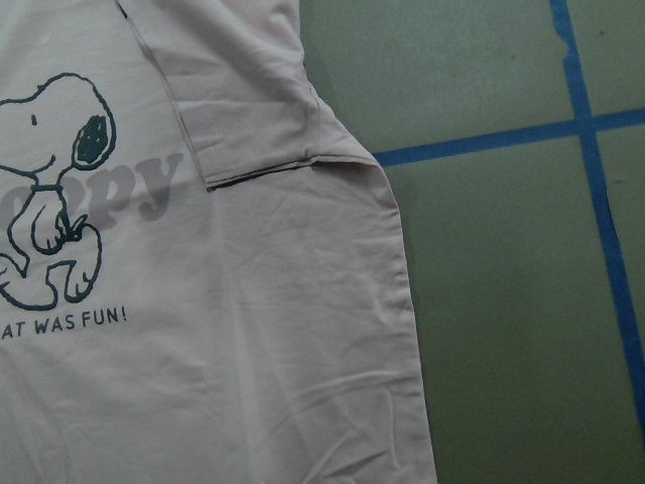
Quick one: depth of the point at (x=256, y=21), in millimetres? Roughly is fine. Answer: 324
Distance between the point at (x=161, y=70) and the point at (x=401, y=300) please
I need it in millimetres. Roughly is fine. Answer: 232
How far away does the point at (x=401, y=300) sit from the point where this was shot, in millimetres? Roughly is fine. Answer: 285
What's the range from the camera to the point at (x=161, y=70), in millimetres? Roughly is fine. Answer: 331
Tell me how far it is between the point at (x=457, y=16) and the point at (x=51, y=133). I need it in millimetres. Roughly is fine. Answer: 296
